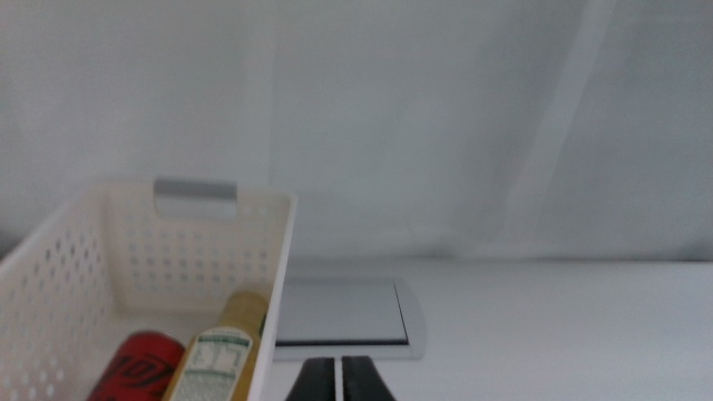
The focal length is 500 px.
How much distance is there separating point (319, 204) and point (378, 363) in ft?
0.571

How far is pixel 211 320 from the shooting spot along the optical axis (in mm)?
470

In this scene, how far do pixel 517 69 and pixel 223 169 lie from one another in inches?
11.62

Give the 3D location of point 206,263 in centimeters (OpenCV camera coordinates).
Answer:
(-14.1, 5.4, 46.1)

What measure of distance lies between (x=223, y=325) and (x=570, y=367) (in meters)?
0.307

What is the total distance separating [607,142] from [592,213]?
0.309 feet

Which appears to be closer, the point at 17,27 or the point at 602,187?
the point at 17,27

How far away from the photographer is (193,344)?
1.197 ft

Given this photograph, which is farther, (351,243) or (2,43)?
(351,243)

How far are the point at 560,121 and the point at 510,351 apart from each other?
0.229m

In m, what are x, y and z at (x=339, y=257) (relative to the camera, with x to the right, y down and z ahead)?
(-0.025, 0.061, 0.568)

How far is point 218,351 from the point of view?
0.357m

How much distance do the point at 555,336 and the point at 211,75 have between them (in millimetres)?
400

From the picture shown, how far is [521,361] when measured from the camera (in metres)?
0.459

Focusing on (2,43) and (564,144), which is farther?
(564,144)

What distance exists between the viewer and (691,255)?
2.077 feet

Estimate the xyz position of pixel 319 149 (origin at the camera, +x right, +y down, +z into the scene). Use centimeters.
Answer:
(-4.2, -5.3, 49.3)

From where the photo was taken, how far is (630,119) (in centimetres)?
51.0

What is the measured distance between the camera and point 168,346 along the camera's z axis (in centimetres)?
36.9

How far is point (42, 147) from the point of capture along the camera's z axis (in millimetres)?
470

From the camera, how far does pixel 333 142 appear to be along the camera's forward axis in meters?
0.490
